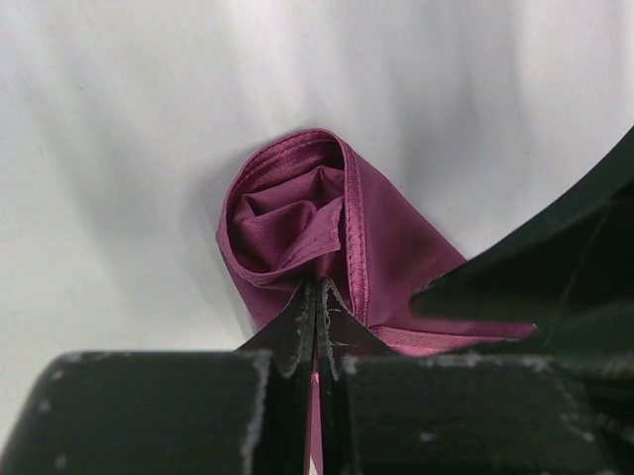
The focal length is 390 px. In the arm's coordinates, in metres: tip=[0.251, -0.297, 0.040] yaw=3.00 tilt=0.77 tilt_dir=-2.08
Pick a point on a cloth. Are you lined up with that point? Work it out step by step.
Cloth: pixel (309, 210)
Going straight down, the gripper lands at: (296, 266)
Offset right in the image ≈ -0.001 m
Offset up in the image ≈ 0.028 m
Image right, in the arm's axes = (cos(yaw), sin(yaw)) = (cos(3.00), sin(3.00)) = (-0.990, 0.141)
Image up, in the arm's axes = (-sin(yaw), cos(yaw)) = (-0.141, -0.990)
Move = offset right × image right + offset up × image up = -0.001 × (-0.990, 0.141) + 0.028 × (-0.141, -0.990) = (-0.003, -0.028) m
New position = tip + move = (0.251, -0.297) + (-0.003, -0.028) = (0.248, -0.325) m
Distance to move = √((-0.003)² + (-0.028)²) = 0.028 m
Lined up (within 0.02 m)? 0.028 ≥ 0.02, so no
